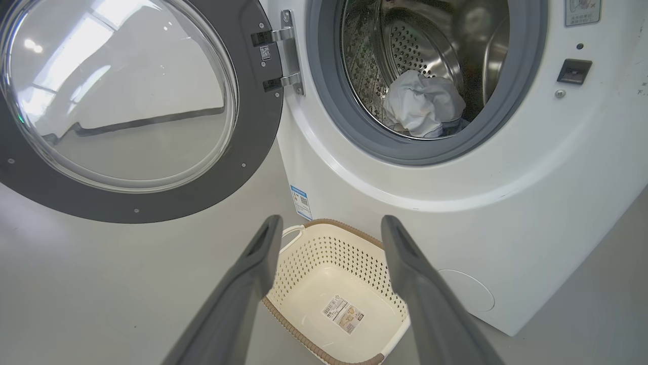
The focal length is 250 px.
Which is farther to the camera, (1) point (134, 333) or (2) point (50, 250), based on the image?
(2) point (50, 250)

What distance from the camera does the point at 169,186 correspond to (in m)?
0.426

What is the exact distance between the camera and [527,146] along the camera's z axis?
0.266 metres

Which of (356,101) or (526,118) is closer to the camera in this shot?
(526,118)

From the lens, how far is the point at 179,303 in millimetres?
564

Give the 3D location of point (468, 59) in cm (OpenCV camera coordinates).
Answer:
(32.2, -26.4, 53.3)

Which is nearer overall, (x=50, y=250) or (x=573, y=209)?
(x=573, y=209)

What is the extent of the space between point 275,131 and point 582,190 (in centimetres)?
43.8

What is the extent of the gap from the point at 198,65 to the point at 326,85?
200 millimetres

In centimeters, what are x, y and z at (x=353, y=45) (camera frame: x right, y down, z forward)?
(7.2, -30.6, 56.4)

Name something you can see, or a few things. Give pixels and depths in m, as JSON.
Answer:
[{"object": "basket", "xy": [329, 253], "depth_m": 0.582}]

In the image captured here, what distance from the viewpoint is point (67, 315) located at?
0.567 m

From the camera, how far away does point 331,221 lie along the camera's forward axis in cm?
54.2

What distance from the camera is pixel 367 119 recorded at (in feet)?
1.551

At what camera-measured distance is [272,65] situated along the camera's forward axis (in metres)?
0.418

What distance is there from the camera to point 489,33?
48.8 cm

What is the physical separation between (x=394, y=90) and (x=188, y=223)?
703 mm

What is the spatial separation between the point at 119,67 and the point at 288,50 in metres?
0.245
